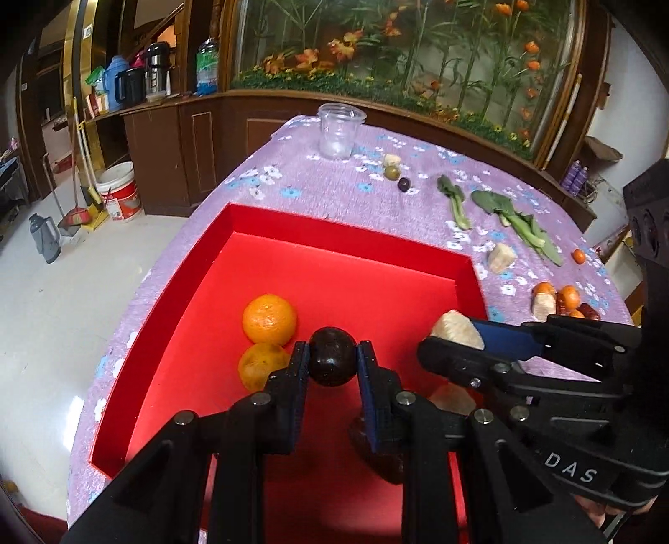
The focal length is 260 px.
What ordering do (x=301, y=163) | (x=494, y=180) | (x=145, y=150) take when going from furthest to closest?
(x=145, y=150)
(x=494, y=180)
(x=301, y=163)

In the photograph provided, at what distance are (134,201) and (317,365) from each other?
5.962ft

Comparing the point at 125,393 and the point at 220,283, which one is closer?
the point at 125,393

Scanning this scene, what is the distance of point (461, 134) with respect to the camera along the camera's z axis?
1021 mm

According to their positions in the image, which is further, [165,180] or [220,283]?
[165,180]

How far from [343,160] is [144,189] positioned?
1.48 meters

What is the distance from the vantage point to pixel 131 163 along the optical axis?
3.813 ft

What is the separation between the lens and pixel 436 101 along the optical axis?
3.242ft

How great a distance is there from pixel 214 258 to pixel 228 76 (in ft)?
4.29

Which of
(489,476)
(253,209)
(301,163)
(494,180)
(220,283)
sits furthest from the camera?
(494,180)

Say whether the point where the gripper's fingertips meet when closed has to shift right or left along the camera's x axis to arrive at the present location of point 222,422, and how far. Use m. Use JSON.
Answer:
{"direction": "left", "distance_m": 0.036}

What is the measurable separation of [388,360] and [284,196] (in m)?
0.22

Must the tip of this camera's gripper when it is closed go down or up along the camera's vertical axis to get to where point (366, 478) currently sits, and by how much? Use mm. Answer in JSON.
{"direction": "down", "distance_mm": 80}

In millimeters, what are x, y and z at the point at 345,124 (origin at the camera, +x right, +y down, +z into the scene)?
(19, -241, 341)

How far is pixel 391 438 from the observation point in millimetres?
65

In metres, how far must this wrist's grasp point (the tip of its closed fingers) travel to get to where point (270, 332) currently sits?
0.04

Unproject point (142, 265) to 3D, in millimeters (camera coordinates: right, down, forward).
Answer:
(-1012, -89, 1087)

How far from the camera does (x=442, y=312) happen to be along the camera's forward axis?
21.1cm

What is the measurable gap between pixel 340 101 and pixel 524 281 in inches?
44.31

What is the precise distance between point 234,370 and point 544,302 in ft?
1.01

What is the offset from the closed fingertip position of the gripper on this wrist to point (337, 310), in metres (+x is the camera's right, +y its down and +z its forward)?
(0.003, -0.013, 0.066)

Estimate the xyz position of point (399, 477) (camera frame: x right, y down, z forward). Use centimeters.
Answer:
(3.5, 10.5, 10.6)

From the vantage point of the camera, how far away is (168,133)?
3.122ft

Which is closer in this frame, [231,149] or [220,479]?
[220,479]

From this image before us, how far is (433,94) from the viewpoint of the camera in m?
0.97

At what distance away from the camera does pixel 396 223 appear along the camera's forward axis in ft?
0.95

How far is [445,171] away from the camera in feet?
1.49
